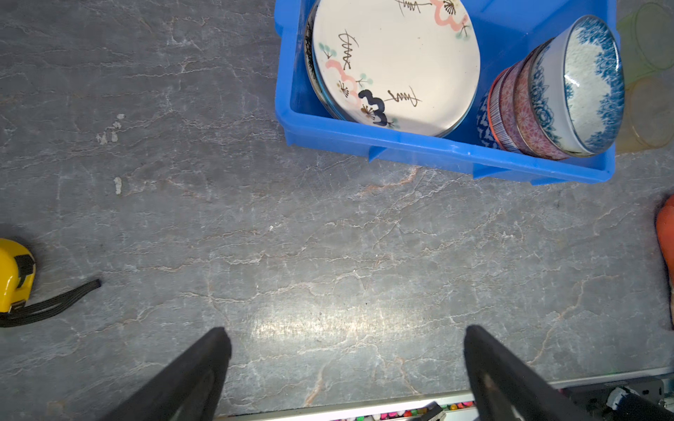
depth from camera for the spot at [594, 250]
Depth: 0.379 m.
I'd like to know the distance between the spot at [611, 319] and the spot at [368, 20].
Approximately 0.557 m.
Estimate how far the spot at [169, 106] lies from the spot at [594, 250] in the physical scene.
Approximately 0.629 m.
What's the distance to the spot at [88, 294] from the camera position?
Roughly 0.241 m from the viewpoint.
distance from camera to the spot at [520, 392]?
The spot at [520, 392] sits about 0.066 m away.
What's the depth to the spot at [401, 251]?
Its depth is about 0.310 m.
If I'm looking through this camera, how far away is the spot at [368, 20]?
Estimated at 0.278 m.
